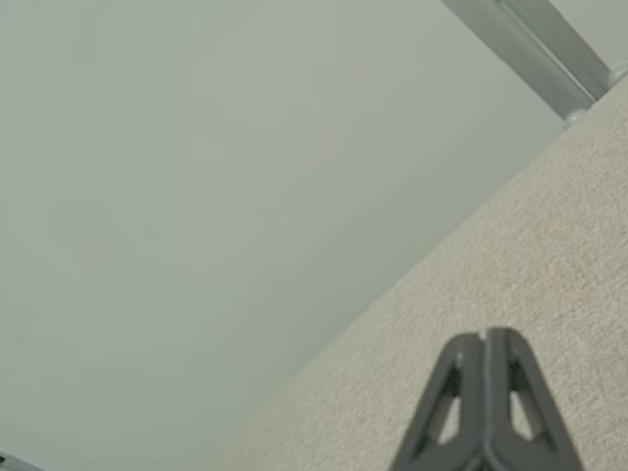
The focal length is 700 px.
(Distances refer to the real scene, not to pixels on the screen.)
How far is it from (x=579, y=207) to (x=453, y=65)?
16.80 inches

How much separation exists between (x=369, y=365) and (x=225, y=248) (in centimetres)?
46.4

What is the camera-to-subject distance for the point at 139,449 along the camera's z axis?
3.519ft

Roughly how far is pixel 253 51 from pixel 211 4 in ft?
0.195

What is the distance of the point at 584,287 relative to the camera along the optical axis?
0.297 m

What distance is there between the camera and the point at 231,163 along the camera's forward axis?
0.849 meters

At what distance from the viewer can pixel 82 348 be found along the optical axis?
3.215ft

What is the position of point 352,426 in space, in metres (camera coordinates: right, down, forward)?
(0.024, 0.116, 0.420)

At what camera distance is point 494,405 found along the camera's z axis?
8.2cm

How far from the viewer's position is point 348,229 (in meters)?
0.869

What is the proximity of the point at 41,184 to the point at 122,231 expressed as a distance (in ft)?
0.333

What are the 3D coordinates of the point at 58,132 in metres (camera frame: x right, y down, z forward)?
(-0.277, -0.112, 0.860)

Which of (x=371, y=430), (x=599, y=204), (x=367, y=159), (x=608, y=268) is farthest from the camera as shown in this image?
(x=367, y=159)

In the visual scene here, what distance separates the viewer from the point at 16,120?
0.861 metres

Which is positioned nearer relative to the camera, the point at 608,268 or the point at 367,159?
the point at 608,268

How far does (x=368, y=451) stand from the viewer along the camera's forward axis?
379 millimetres

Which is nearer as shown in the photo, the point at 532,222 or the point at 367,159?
the point at 532,222

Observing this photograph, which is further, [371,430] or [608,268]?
[371,430]

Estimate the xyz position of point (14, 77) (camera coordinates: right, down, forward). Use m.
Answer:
(-0.311, -0.166, 0.835)

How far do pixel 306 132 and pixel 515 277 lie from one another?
0.486 m

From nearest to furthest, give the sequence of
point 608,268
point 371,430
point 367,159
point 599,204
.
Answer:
point 608,268, point 599,204, point 371,430, point 367,159

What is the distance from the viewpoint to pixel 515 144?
77.3 cm

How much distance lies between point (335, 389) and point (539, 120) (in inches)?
16.78
